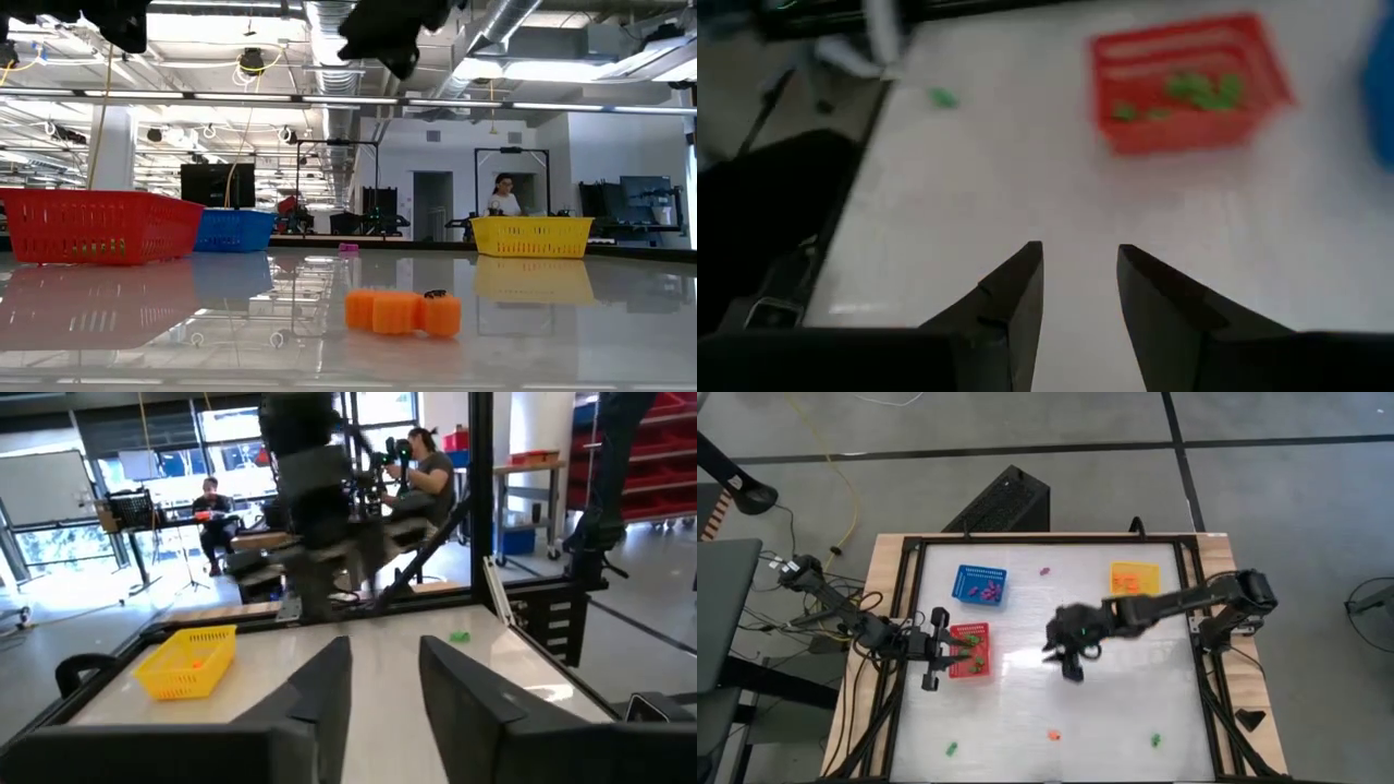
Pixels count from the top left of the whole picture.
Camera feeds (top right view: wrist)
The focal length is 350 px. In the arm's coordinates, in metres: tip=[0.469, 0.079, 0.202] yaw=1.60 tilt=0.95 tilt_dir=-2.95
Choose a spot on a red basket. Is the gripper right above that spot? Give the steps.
Red basket: at (1192, 81)
Where the gripper would land: (1115, 355)
Gap right in the picture ≈ 0.103 m
Gap up in the picture ≈ 0.242 m
Picture right, in the arm's axes = (cos(yaw), sin(yaw)) = (cos(1.60), sin(1.60)) = (-0.029, 1.000)
Picture up, in the arm's axes = (-sin(yaw), cos(yaw)) = (-1.000, -0.029)
Move = gap right * picture right + gap up * picture up = 0.103 * (-0.029, 1.000) + 0.242 * (-1.000, -0.029) = (-0.245, 0.096) m
Target = tip + move = (0.469, 0.079) + (-0.245, 0.096) = (0.224, 0.175) m
Distance to move = sqrt((-0.245)^2 + 0.096^2) = 0.263 m
Lined up (within 0.02 m)? 0.263 >= 0.02, so no
